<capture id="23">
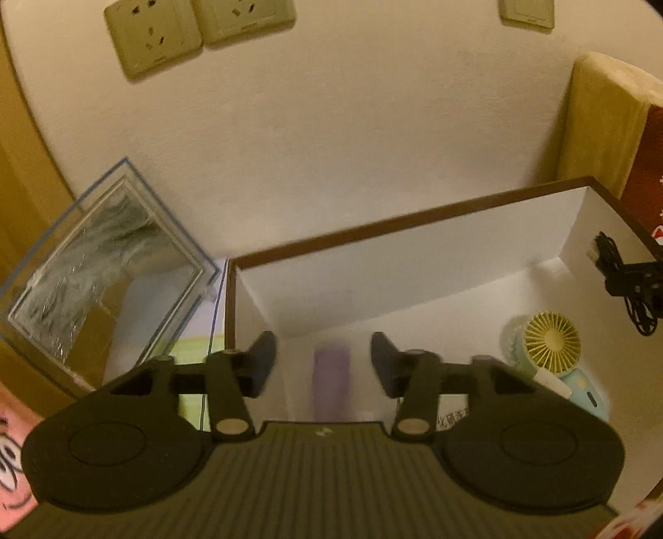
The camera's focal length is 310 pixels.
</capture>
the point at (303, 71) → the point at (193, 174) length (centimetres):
15.9
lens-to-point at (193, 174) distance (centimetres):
30.7
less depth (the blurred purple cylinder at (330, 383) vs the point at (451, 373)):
point at (451, 373)
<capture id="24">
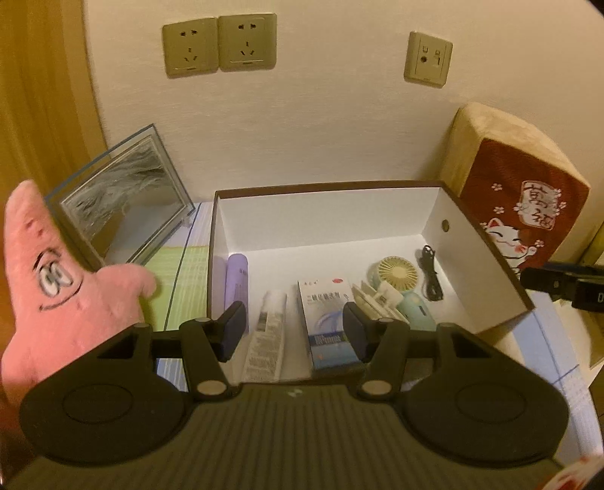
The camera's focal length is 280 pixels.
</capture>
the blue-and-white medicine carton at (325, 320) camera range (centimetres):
31.1
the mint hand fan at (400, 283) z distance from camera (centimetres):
36.0
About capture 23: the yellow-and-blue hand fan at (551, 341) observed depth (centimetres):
20.1
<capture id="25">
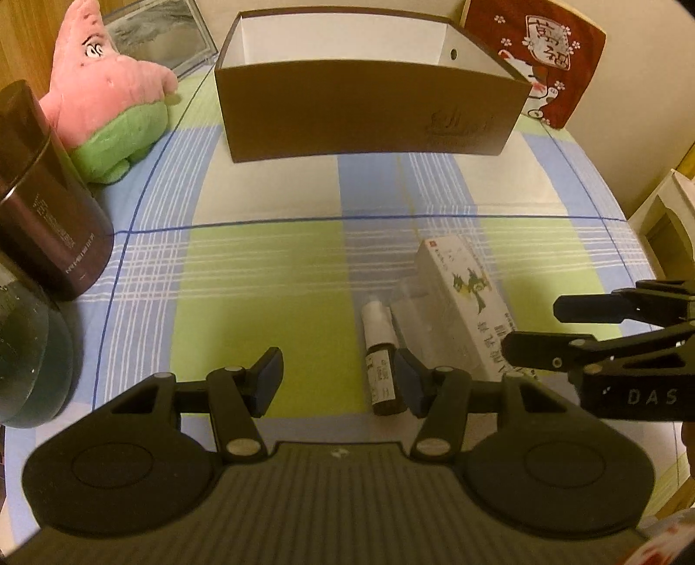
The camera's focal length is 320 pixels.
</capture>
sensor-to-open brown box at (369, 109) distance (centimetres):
30.1
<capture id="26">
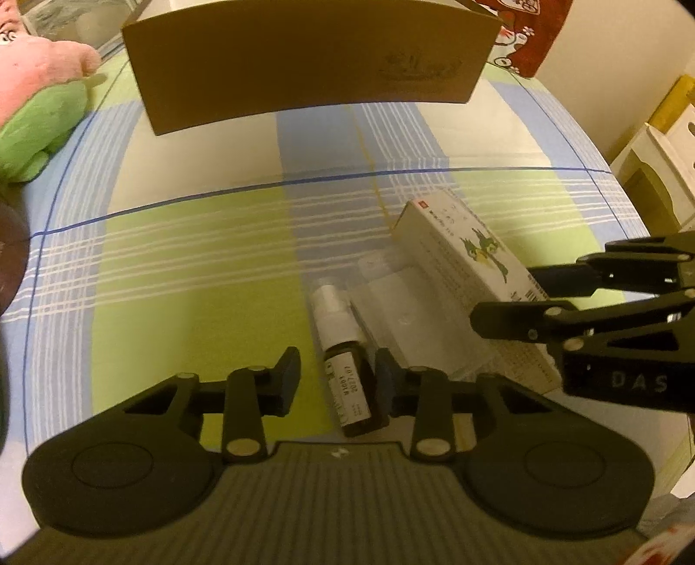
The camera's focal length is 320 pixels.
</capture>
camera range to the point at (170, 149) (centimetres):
24.4
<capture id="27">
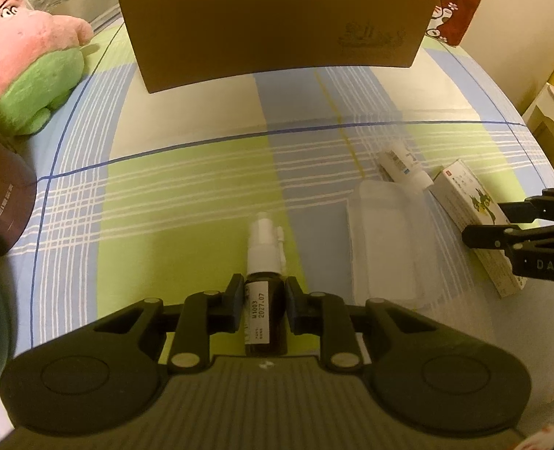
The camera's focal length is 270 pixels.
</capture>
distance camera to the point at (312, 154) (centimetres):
22.5
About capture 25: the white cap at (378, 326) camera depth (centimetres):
23.6
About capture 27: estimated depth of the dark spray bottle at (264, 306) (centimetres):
12.9
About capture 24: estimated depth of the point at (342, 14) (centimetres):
31.8
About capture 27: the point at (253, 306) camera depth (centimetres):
12.9
